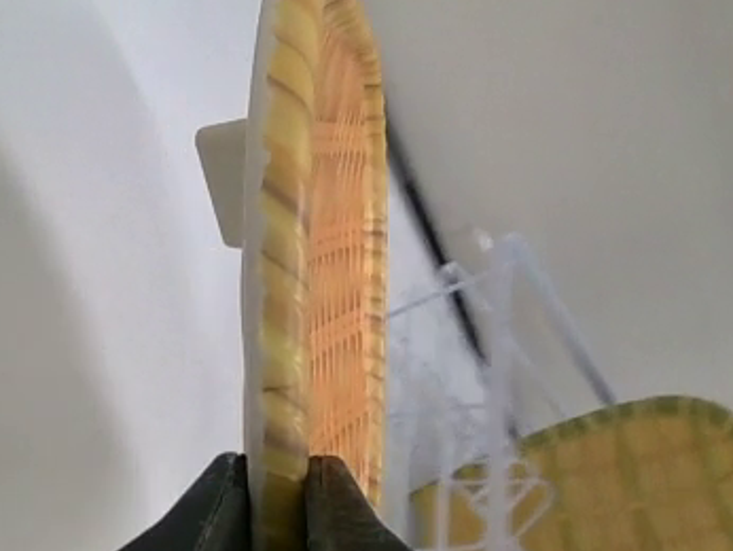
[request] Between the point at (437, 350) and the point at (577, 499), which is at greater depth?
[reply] the point at (437, 350)
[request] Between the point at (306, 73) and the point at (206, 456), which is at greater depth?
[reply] the point at (206, 456)
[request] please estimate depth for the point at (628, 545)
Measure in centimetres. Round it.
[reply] 48 cm
